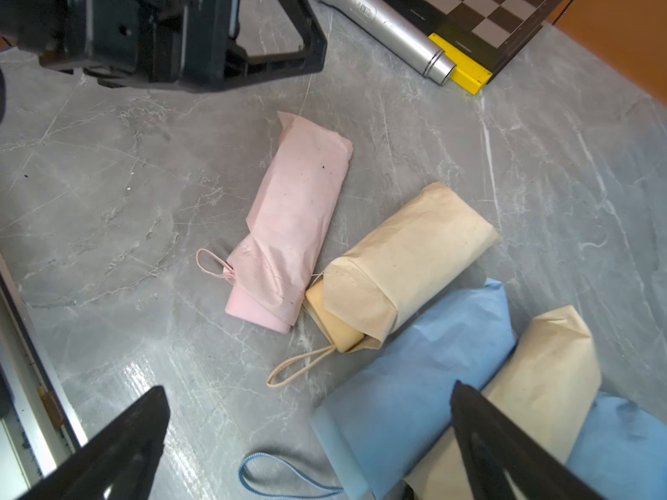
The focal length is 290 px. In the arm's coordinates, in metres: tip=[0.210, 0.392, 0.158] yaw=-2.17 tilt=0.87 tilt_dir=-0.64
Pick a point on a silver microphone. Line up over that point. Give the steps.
Silver microphone: at (373, 19)
Where the gripper would land: (303, 386)
Offset right in the picture ≈ 0.076 m
Offset up in the picture ≈ 0.382 m
Picture right, in the arm's axes = (cos(yaw), sin(yaw)) = (cos(-2.17), sin(-2.17)) = (-0.564, -0.826)
Picture up, in the arm's axes = (-sin(yaw), cos(yaw)) = (0.826, -0.564)
Move = offset right · picture right + offset up · picture up = 0.076 · (-0.564, -0.826) + 0.382 · (0.826, -0.564) = (0.273, -0.278) m
Goal = tip + move = (0.210, 0.392) + (0.273, -0.278) = (0.483, 0.114) m
Length of the move = √(0.273² + (-0.278)²) = 0.390 m
Already lined up (within 0.02 m)? 0.390 ≥ 0.02, so no
